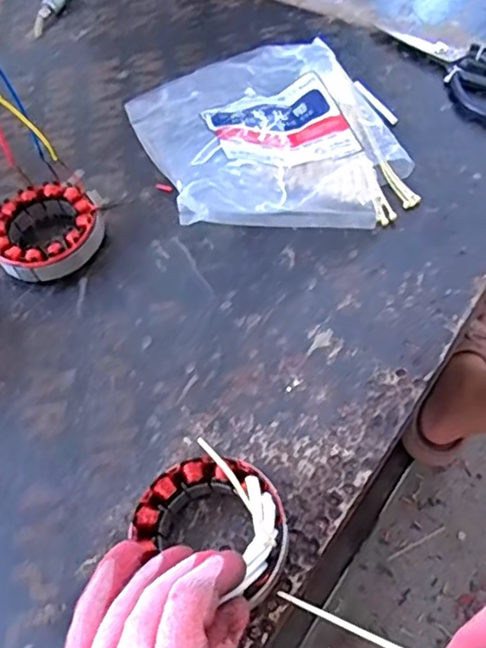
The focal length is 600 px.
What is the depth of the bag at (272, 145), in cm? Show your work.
Edges: (136, 134), (394, 134)
True span ~ 22.0 cm
Span in the image = 394 - 136 = 258 px
Depth = focal length * true span / span in the image = 600 * 22.0 / 258 = 51.2 cm
